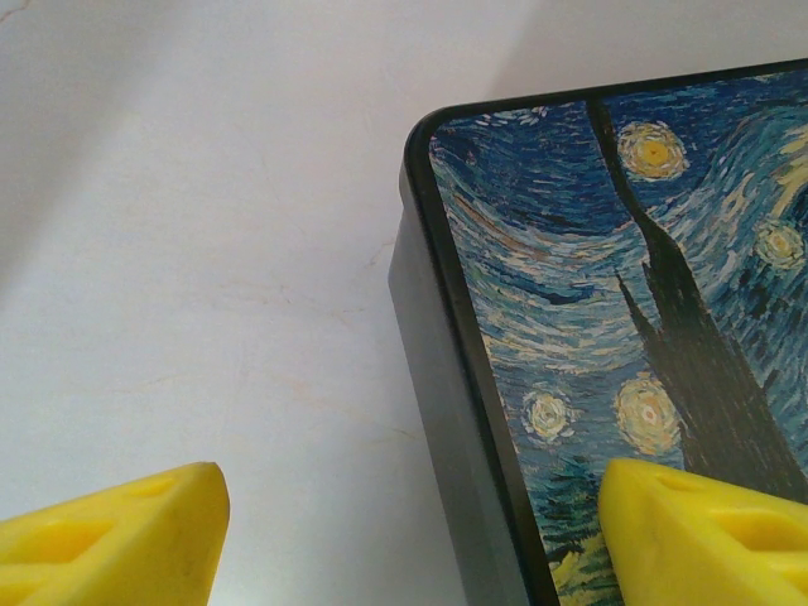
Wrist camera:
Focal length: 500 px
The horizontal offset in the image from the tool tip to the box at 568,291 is 0.033 m right.
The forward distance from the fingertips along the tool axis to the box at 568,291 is 0.028 m.
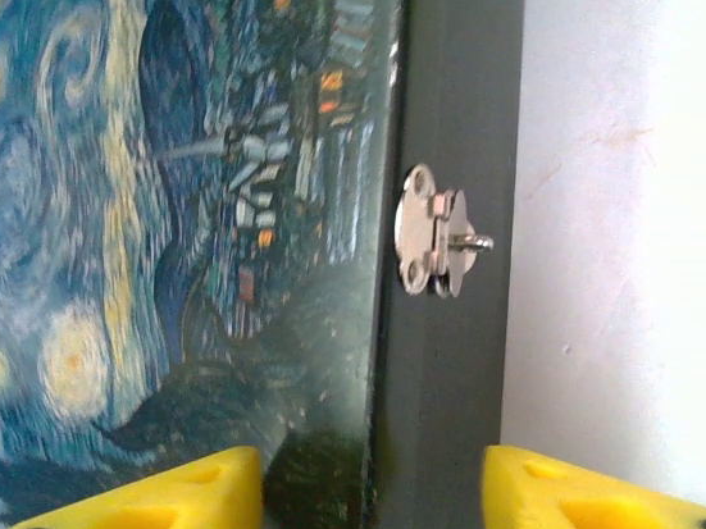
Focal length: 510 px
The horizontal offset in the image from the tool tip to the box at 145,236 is 0.050 m left.
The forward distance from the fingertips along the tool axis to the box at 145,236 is 0.035 m.
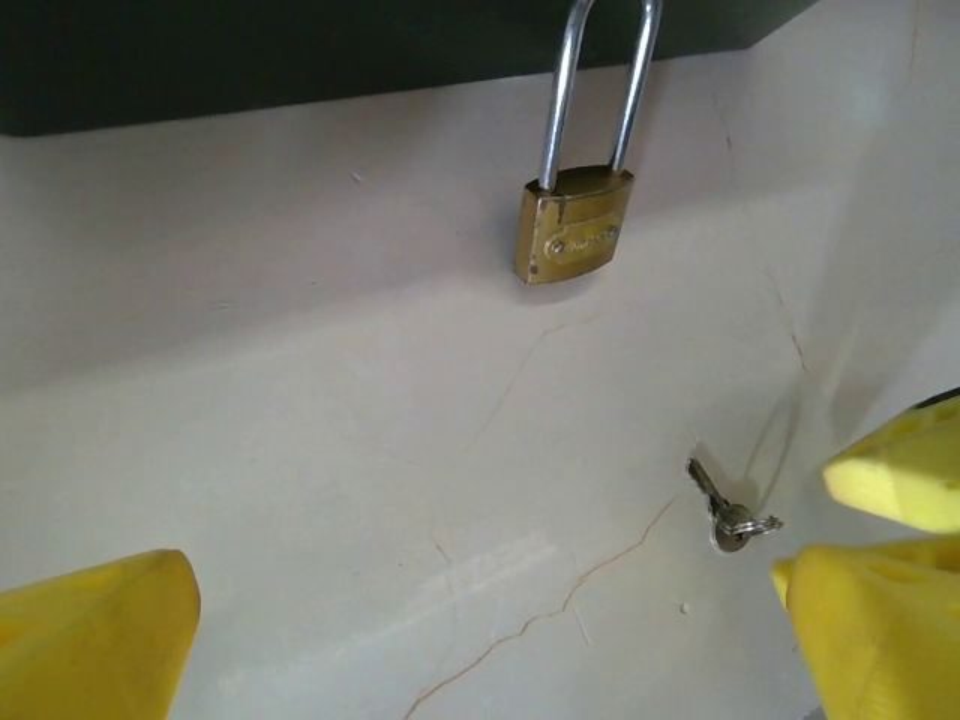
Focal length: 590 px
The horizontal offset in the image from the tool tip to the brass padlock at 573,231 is 0.021 m right.
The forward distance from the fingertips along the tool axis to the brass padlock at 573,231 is 0.079 m.
